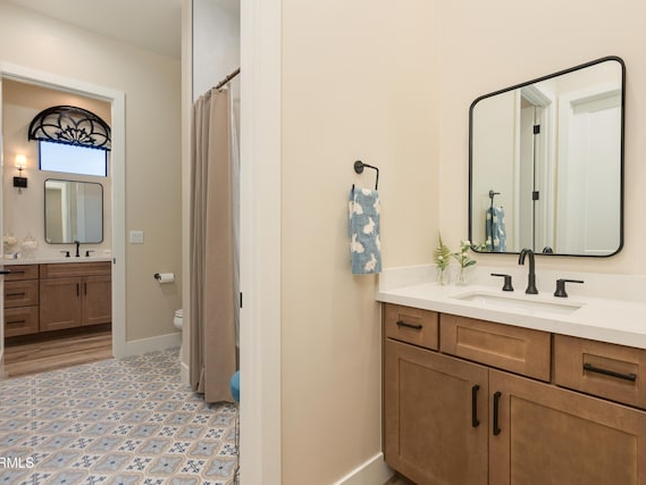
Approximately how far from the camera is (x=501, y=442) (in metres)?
1.21

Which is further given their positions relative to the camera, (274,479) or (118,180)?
(118,180)

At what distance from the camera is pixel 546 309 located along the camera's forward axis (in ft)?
4.79

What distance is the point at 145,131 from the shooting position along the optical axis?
3.25 metres

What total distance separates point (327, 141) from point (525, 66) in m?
1.13

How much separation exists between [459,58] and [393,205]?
974mm

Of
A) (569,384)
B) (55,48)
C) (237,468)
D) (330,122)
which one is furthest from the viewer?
(55,48)

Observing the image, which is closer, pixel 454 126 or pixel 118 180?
pixel 454 126

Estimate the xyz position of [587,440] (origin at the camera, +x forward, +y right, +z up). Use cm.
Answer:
(104, 80, -60)

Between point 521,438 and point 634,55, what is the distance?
1.56 m

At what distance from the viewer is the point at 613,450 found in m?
1.00

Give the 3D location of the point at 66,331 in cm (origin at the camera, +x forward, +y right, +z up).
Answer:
(372, -288, -99)

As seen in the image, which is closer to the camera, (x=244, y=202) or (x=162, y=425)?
(x=244, y=202)

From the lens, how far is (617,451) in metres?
0.99

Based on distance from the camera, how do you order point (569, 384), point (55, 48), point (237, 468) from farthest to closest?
point (55, 48) > point (237, 468) > point (569, 384)

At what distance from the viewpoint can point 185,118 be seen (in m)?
2.64

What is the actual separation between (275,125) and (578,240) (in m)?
1.42

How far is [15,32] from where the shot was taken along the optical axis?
2.63 meters

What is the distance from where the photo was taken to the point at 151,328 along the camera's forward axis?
3276mm

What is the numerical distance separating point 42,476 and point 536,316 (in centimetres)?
224

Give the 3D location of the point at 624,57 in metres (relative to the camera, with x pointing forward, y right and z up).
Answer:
(1.41, 1.24, 0.76)

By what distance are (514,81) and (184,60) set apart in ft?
7.57

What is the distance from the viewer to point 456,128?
6.35 ft
